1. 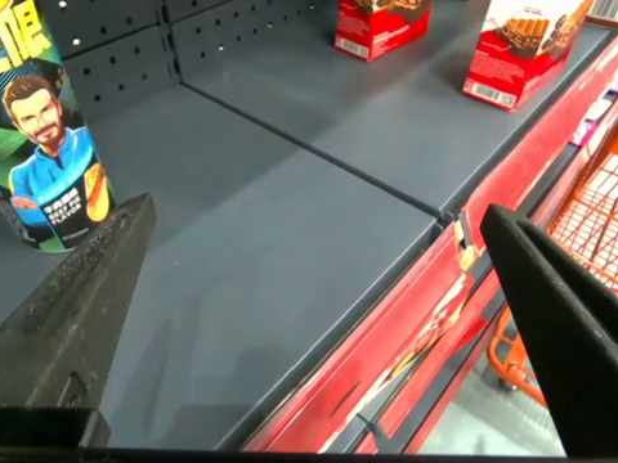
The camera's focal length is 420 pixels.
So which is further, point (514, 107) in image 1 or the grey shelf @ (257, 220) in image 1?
point (514, 107) in image 1
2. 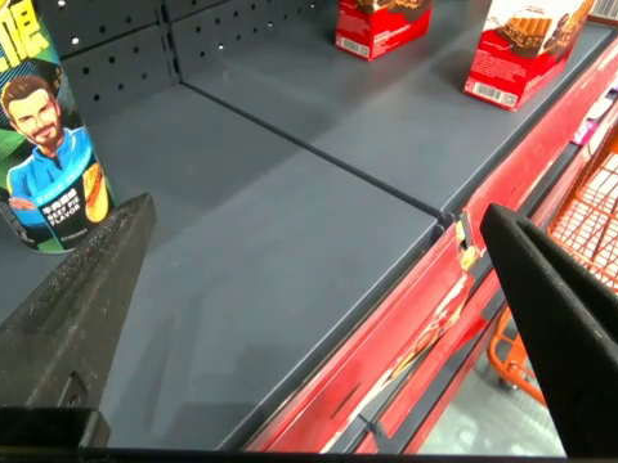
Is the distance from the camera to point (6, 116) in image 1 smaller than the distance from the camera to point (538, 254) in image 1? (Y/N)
N
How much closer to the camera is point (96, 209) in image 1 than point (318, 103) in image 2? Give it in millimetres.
115
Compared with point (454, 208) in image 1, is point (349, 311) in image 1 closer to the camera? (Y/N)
Y
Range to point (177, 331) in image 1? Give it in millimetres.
238
